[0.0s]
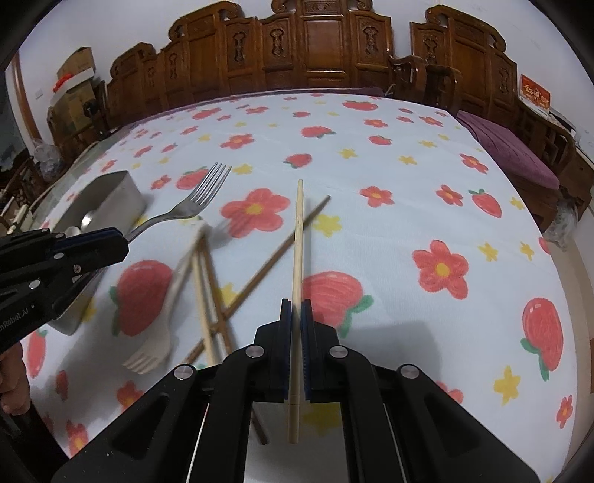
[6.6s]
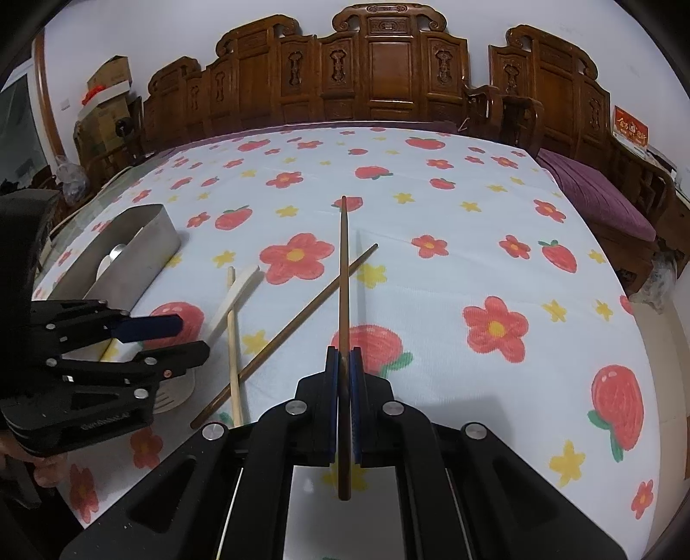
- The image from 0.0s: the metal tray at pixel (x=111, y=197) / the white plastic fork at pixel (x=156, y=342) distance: 0.168 metres.
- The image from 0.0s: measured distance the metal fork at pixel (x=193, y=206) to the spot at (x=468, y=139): 0.485 metres.
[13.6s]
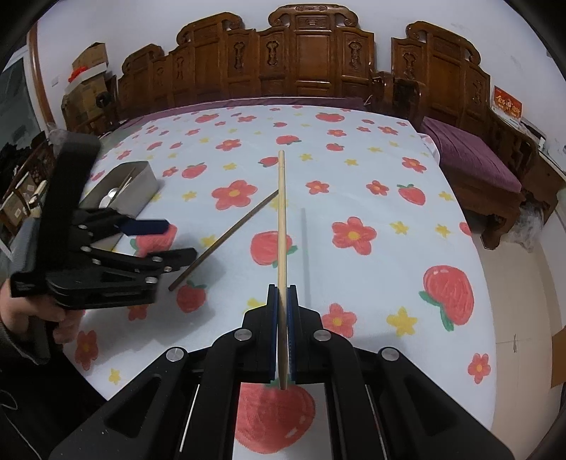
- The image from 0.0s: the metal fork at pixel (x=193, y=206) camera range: 0.157 metres.
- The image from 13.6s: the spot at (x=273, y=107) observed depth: 0.597 metres.
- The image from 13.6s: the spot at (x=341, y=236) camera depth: 0.249 metres.
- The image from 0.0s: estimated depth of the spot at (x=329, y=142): 0.299 metres.
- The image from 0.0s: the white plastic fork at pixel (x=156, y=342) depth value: 0.141 metres.
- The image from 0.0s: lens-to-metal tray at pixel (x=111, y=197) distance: 0.187 metres.
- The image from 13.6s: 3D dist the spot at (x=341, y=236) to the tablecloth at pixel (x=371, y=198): 0.091 metres.
